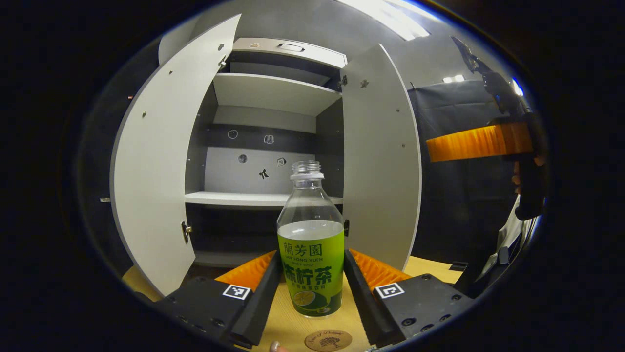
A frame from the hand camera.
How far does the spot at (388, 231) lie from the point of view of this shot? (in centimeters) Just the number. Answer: 31.7
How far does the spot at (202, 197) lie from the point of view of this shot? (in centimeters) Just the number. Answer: 32.8
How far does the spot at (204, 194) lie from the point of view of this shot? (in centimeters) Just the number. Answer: 41.0
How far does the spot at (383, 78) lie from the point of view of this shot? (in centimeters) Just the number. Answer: 32.2
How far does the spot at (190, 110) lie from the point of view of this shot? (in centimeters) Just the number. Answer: 27.1
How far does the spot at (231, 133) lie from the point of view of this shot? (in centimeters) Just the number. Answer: 59.1
